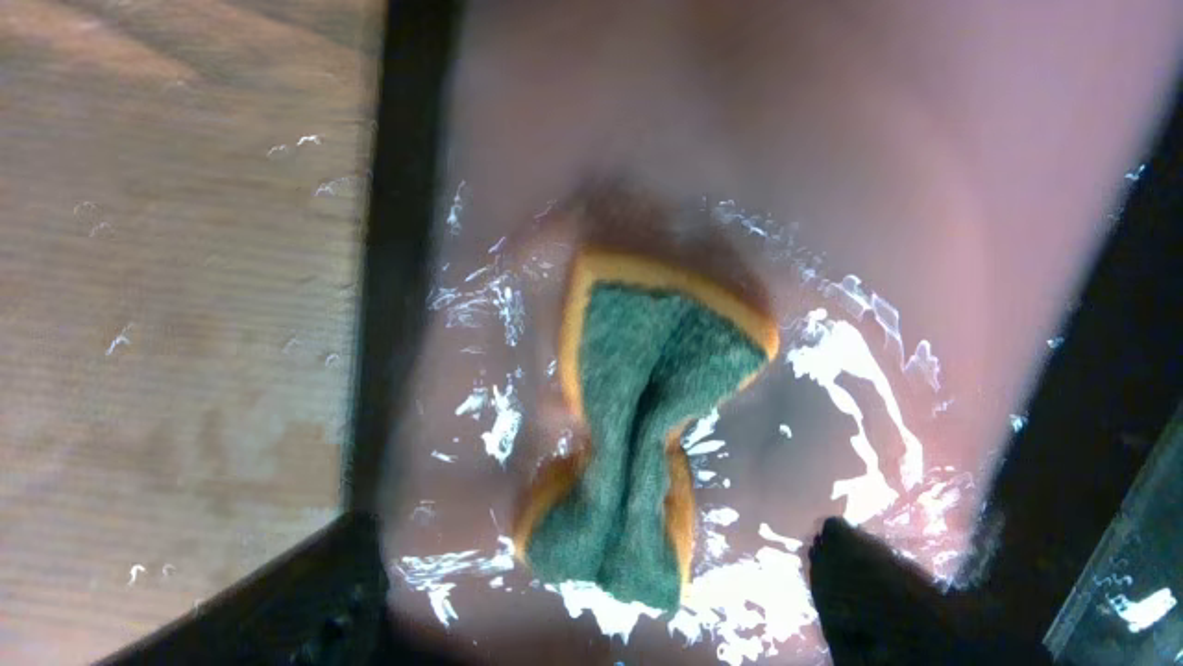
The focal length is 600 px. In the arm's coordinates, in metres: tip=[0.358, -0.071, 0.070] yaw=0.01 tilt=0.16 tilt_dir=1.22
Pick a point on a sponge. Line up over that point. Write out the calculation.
Sponge: pixel (668, 343)
Going straight down, the gripper lands at: (579, 398)
Offset right in the image ≈ 0.021 m
Offset up in the image ≈ 0.016 m
Image right, in the arm's axes = (cos(yaw), sin(yaw)) = (cos(0.01), sin(0.01)) = (1.000, 0.010)
Image up, in the arm's axes = (-sin(yaw), cos(yaw)) = (-0.010, 1.000)
Move = offset right × image right + offset up × image up = 0.021 × (1.000, 0.010) + 0.016 × (-0.010, 1.000) = (0.021, 0.016) m
Goal = tip + move = (0.358, -0.071) + (0.021, 0.016) = (0.379, -0.055) m
Distance to move = √(0.021² + 0.016²) = 0.026 m
Lined up to begin with (within 0.02 m)? 0.026 ≥ 0.02, so no
